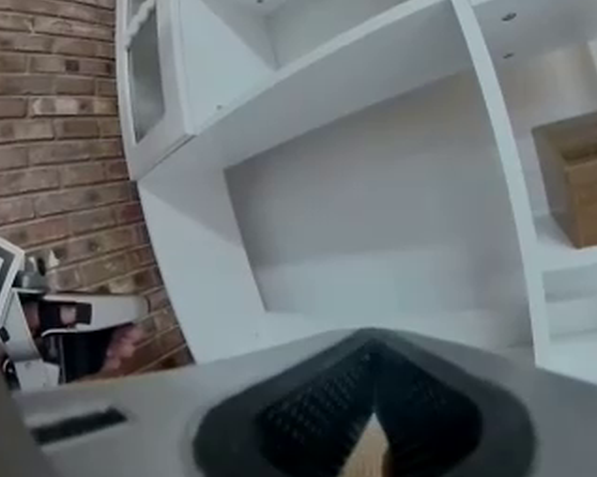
**Question:** Please tell me the depth of the spot at pixel column 507, row 96 as seen from the camera. Roughly is fine.
**Answer:** roughly 38 cm

**Question:** Please tell me the depth of the spot at pixel column 562, row 230 as seen from the camera. Roughly is fine.
**Answer:** roughly 21 cm

**Question:** Please tell me the depth of the spot at pixel column 323, row 66 as seen from the camera. Roughly is fine.
**Answer:** roughly 29 cm

**Question:** Please tell me the depth of the spot at pixel column 370, row 263 as seen from the camera. Roughly is fine.
**Answer:** roughly 68 cm

**Question:** Please tell me the depth of the spot at pixel column 348, row 134 as seen from the camera. Roughly is fine.
**Answer:** roughly 61 cm

**Question:** Please tell me the depth of the spot at pixel column 237, row 113 as seen from the camera. Roughly is fine.
**Answer:** roughly 39 cm

